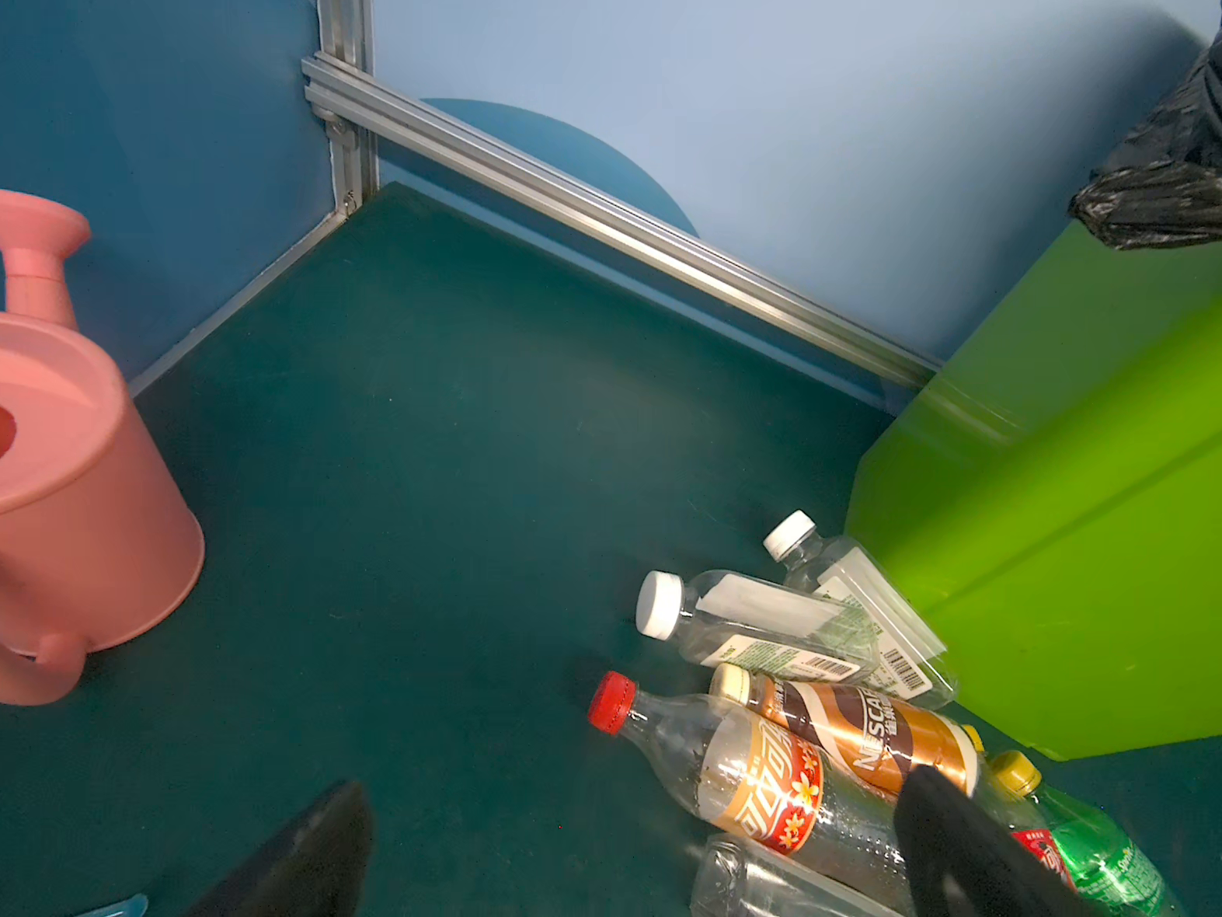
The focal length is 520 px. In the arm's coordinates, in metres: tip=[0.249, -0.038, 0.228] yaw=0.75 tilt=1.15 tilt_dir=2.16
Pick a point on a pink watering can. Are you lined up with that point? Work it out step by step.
Pink watering can: pixel (43, 526)
Spot straight below the gripper: (470, 872)
Offset right in the picture ≈ -0.182 m
Offset up in the picture ≈ 0.093 m
Picture right, in the arm's axes = (cos(yaw), sin(yaw)) = (cos(0.75), sin(0.75)) = (0.732, 0.682)
Picture up, in the arm's axes = (-sin(yaw), cos(yaw)) = (-0.682, 0.732)
Move = offset right × picture right + offset up × picture up = -0.182 × (0.732, 0.682) + 0.093 × (-0.682, 0.732) = (-0.197, -0.056) m
New position = tip + move = (0.249, -0.038) + (-0.197, -0.056) = (0.052, -0.094) m
Length of the move = √((-0.197)² + (-0.056)²) = 0.205 m
Lined up (within 0.02 m)? 0.205 ≥ 0.02, so no
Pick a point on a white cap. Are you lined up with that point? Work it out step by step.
White cap: pixel (660, 597)
Spot straight below the gripper: (470, 872)
Offset right in the picture ≈ 0.085 m
Offset up in the picture ≈ 0.127 m
Picture right, in the arm's axes = (cos(yaw), sin(yaw)) = (cos(0.75), sin(0.75)) = (0.732, 0.682)
Picture up, in the arm's axes = (-sin(yaw), cos(yaw)) = (-0.682, 0.732)
Move = offset right × picture right + offset up × picture up = 0.085 × (0.732, 0.682) + 0.127 × (-0.682, 0.732) = (-0.024, 0.151) m
New position = tip + move = (0.249, -0.038) + (-0.024, 0.151) = (0.225, 0.113) m
Length of the move = √((-0.024)² + 0.151²) = 0.153 m
Lined up (within 0.02 m)? 0.153 ≥ 0.02, so no
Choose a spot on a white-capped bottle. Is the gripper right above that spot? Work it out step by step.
White-capped bottle: pixel (836, 572)
Spot straight below the gripper: (470, 872)
Offset right in the picture ≈ 0.215 m
Offset up in the picture ≈ 0.159 m
Picture right, in the arm's axes = (cos(yaw), sin(yaw)) = (cos(0.75), sin(0.75)) = (0.732, 0.682)
Picture up, in the arm's axes = (-sin(yaw), cos(yaw)) = (-0.682, 0.732)
Move = offset right × picture right + offset up × picture up = 0.215 × (0.732, 0.682) + 0.159 × (-0.682, 0.732) = (0.049, 0.263) m
New position = tip + move = (0.249, -0.038) + (0.049, 0.263) = (0.298, 0.225) m
Length of the move = √(0.049² + 0.263²) = 0.268 m
Lined up (within 0.02 m)? 0.268 ≥ 0.02, so no
